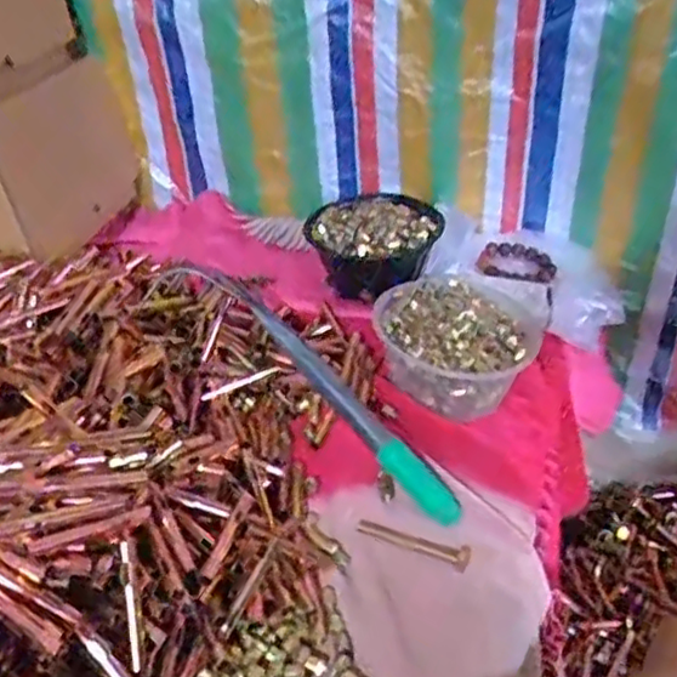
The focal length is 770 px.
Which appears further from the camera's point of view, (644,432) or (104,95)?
(644,432)

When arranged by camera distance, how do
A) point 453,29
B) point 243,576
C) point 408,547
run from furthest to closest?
point 453,29 → point 408,547 → point 243,576

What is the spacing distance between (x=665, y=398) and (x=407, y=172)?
48.6cm

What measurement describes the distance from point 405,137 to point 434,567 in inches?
22.06

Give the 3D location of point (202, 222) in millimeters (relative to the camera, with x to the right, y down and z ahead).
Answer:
(-186, -158, 1047)

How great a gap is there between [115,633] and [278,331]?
316 mm

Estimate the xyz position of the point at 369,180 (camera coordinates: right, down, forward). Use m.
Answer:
(0.041, -0.208, 1.008)

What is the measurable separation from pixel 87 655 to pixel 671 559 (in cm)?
84.5

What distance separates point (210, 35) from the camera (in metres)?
0.935

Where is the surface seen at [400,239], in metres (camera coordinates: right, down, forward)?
(0.073, -0.115, 0.892)

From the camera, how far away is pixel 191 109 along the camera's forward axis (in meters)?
1.005

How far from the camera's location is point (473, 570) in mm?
598

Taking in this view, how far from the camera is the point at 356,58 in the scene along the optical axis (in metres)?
0.912

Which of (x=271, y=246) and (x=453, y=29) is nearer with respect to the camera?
(x=453, y=29)

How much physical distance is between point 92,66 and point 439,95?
1.467 feet

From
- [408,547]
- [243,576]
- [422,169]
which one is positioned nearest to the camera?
[243,576]

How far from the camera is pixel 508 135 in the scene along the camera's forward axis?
942mm

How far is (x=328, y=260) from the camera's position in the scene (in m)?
0.911

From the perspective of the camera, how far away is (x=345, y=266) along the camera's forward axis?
90.0 centimetres

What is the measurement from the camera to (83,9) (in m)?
0.946

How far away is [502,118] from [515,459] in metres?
0.446

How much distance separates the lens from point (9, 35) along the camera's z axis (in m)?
0.817
